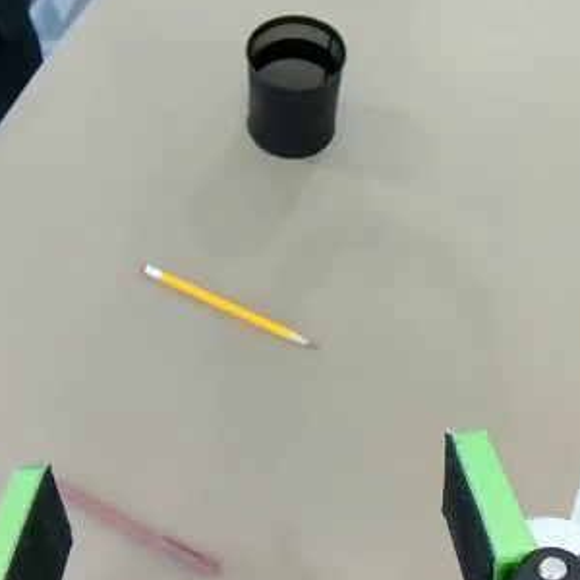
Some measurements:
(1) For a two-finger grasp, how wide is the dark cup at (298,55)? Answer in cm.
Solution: ~7.1 cm.
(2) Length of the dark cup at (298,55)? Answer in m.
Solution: ~0.125 m.
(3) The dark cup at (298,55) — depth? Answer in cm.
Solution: ~59.8 cm.
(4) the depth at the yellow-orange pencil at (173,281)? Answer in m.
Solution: ~0.577 m.
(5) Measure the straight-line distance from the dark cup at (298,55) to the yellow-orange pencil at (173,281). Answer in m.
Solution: ~0.227 m.
